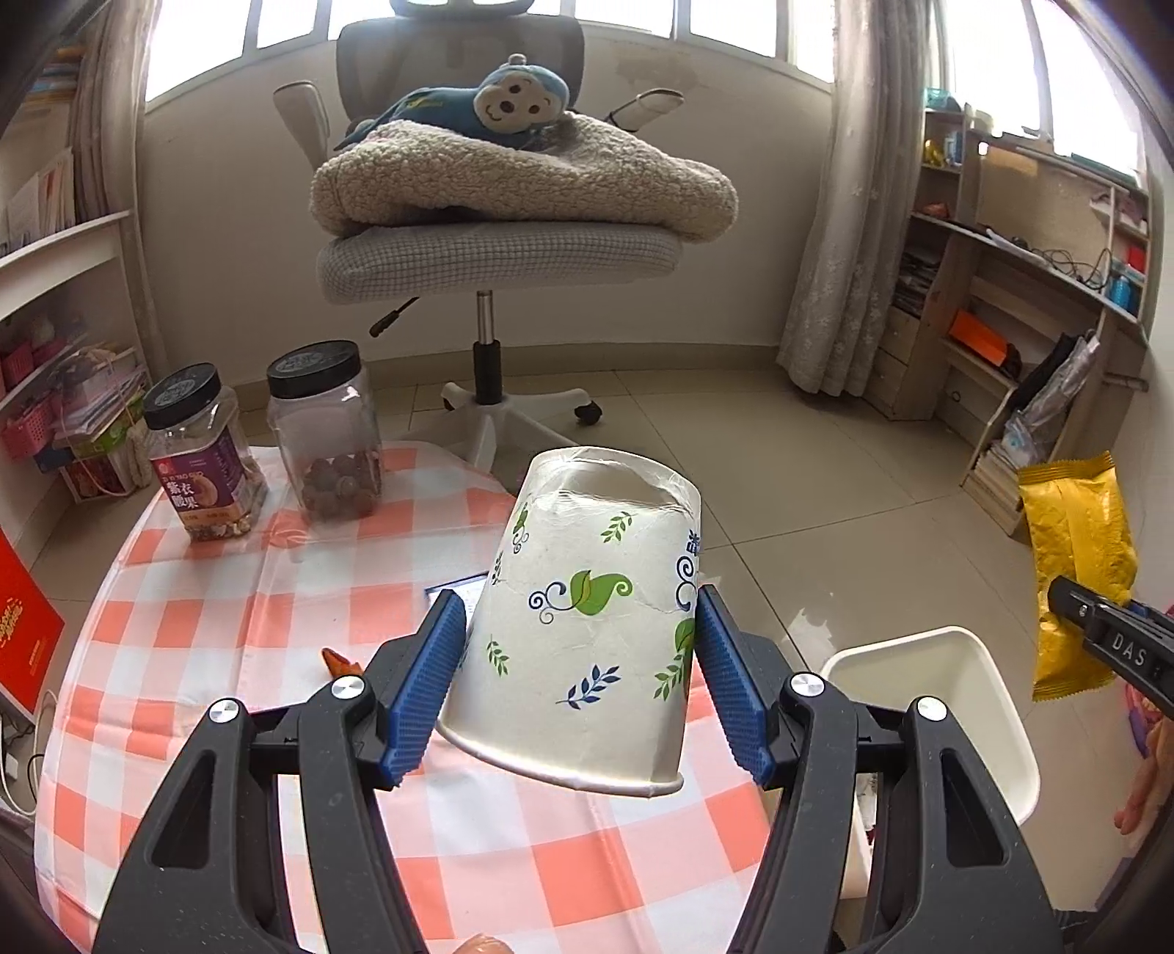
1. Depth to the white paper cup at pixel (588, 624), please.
It's about 0.092 m away.
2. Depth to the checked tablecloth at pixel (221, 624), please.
It's about 0.292 m away.
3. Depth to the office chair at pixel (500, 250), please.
It's about 0.418 m away.
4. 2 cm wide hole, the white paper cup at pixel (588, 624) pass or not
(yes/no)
no
